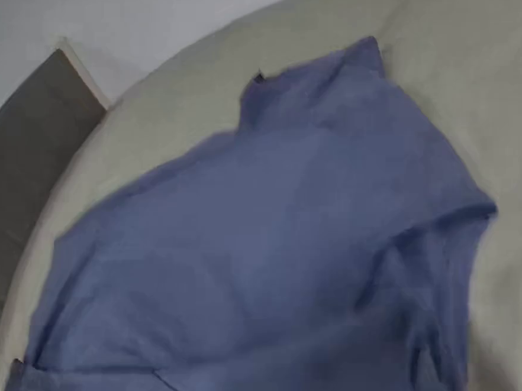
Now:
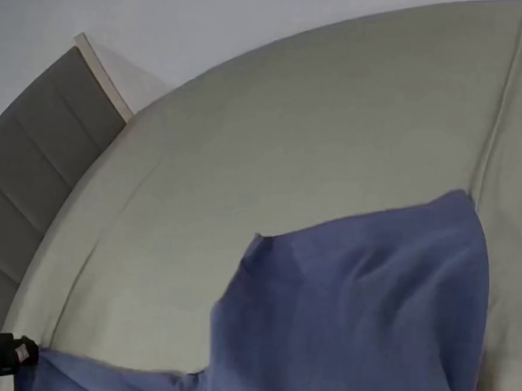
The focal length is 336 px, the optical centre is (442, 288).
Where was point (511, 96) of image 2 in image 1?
[403, 7]
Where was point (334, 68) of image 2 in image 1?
[289, 20]
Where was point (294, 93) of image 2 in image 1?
[264, 37]
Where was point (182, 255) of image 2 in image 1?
[205, 115]
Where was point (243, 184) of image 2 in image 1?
[242, 77]
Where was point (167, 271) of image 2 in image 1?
[194, 125]
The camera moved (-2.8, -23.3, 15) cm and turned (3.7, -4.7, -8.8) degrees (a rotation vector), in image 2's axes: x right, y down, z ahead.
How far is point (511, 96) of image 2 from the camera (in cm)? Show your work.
Match in image 1: (403, 7)
Lens distortion: too large to triangulate
Depth ≈ 29.1 cm
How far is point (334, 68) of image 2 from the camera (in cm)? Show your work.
Match in image 1: (289, 20)
Lens distortion: too large to triangulate
Depth ≈ 39.8 cm
